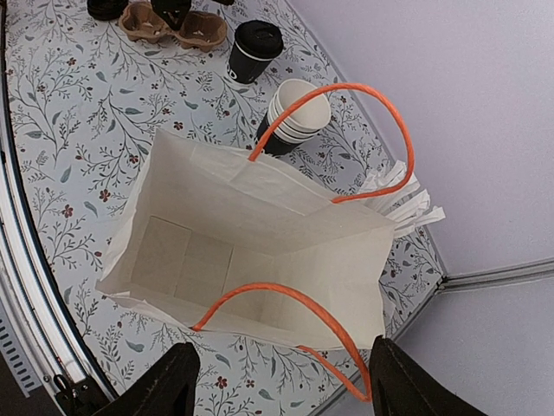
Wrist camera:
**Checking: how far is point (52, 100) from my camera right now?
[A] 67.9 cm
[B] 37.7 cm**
B

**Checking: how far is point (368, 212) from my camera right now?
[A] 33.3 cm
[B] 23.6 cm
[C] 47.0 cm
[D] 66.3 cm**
B

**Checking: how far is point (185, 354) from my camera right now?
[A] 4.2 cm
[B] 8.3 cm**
B

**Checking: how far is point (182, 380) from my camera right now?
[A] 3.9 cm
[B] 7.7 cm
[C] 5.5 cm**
B

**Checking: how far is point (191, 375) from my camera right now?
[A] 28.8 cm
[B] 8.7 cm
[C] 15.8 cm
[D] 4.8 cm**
B

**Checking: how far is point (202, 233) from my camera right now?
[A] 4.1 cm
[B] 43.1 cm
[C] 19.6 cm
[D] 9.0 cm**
B

